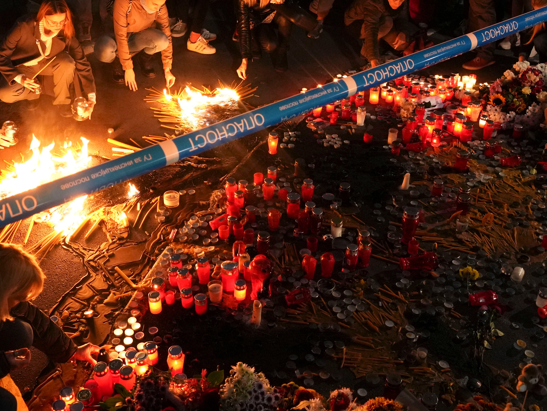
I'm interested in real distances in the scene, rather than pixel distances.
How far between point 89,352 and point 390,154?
335 centimetres

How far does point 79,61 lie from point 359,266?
3.33 metres

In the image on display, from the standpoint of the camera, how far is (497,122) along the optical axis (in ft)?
21.5

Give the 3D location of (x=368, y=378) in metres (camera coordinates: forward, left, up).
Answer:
(4.07, -0.54, -0.99)

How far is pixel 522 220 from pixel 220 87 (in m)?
3.41

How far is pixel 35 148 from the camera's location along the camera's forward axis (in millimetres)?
5737

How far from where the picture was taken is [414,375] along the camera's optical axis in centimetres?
408

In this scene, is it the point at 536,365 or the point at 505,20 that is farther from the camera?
the point at 505,20

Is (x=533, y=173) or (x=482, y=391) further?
(x=533, y=173)

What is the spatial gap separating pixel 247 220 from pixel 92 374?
6.36ft

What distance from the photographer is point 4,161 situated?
599cm

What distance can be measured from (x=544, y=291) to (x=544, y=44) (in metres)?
4.06

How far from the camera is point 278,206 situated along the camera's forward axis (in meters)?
5.50

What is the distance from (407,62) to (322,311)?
65.8 inches

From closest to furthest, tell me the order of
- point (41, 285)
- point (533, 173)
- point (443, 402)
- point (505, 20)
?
point (41, 285) < point (443, 402) < point (533, 173) < point (505, 20)

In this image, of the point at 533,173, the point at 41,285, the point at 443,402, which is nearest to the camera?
the point at 41,285

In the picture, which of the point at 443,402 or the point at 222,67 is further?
the point at 222,67

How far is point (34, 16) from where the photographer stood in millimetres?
5703

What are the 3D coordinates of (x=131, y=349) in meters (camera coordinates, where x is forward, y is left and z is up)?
(4.08, 0.86, -0.86)

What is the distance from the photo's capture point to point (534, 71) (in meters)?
6.94

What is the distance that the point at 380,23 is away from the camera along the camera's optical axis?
7505 millimetres

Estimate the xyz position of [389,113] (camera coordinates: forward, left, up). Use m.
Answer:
(6.93, -1.15, 0.93)

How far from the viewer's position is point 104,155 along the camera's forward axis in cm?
603
